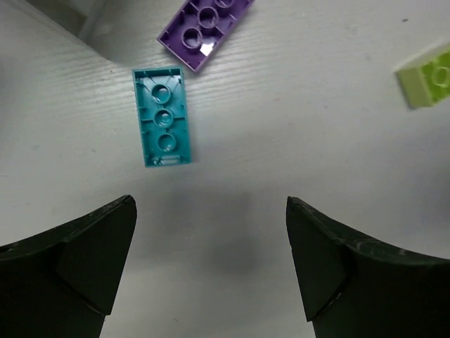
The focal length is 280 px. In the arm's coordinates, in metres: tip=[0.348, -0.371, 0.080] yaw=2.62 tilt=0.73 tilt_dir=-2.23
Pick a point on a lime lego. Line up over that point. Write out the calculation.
Lime lego: at (429, 77)
Spot straight below the gripper: (203, 178)
Offset right in the image ≈ 0.161 m
Offset up in the image ≈ 0.075 m
Image right, in the arm's axes = (cos(yaw), sin(yaw)) = (cos(2.62), sin(2.62)) = (-0.867, 0.498)
Image up, in the arm's axes = (-sin(yaw), cos(yaw)) = (-0.498, -0.867)
Move = offset right * image right + offset up * image up = 0.161 * (-0.867, 0.498) + 0.075 * (-0.498, -0.867) = (-0.177, 0.015) m
Target = tip + move = (0.348, -0.371) + (-0.177, 0.015) = (0.171, -0.356) m
Distance to move = sqrt((-0.177)^2 + 0.015^2) = 0.178 m
Lined up already (within 0.02 m)? 0.178 >= 0.02, so no
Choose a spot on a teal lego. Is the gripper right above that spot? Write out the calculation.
Teal lego: at (163, 116)
Spot straight below the gripper: (203, 178)
Offset right in the image ≈ -0.027 m
Offset up in the image ≈ 0.047 m
Image right, in the arm's axes = (cos(yaw), sin(yaw)) = (cos(2.62), sin(2.62)) = (-0.867, 0.498)
Image up, in the arm's axes = (-sin(yaw), cos(yaw)) = (-0.498, -0.867)
Move = offset right * image right + offset up * image up = -0.027 * (-0.867, 0.498) + 0.047 * (-0.498, -0.867) = (0.000, -0.054) m
Target = tip + move = (0.348, -0.371) + (0.000, -0.054) = (0.348, -0.425) m
Distance to move = sqrt(0.000^2 + (-0.054)^2) = 0.054 m
Lined up (within 0.02 m)? 0.054 >= 0.02, so no
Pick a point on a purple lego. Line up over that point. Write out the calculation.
Purple lego: at (204, 21)
Spot straight below the gripper: (203, 178)
Offset right in the image ≈ 0.000 m
Offset up in the image ≈ 0.108 m
Image right, in the arm's axes = (cos(yaw), sin(yaw)) = (cos(2.62), sin(2.62)) = (-0.867, 0.498)
Image up, in the arm's axes = (-sin(yaw), cos(yaw)) = (-0.498, -0.867)
Move = offset right * image right + offset up * image up = 0.000 * (-0.867, 0.498) + 0.108 * (-0.498, -0.867) = (-0.054, -0.094) m
Target = tip + move = (0.348, -0.371) + (-0.054, -0.094) = (0.294, -0.465) m
Distance to move = sqrt((-0.054)^2 + (-0.094)^2) = 0.108 m
Lined up already (within 0.02 m)? 0.108 >= 0.02, so no
